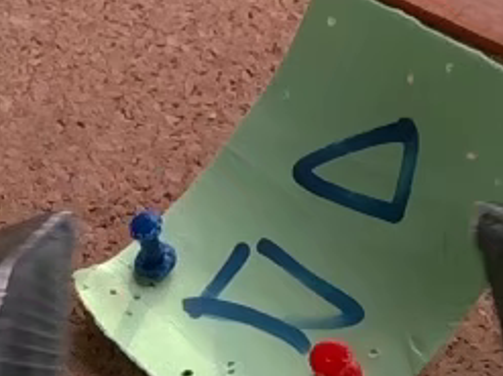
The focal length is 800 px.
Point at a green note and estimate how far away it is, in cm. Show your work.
Position in the image: (339, 230)
Endpoints: (227, 145), (454, 329)
Size in pixels = sqrt((454 - 227)^2 + (329 - 145)^2) = 292 px
True size ≈ 5.3 cm
Depth = focal length * true size / size in pixels = 800 * 5.3 / 292 = 14.5 cm
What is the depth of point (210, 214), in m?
0.149
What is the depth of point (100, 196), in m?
0.155
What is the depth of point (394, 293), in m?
0.134
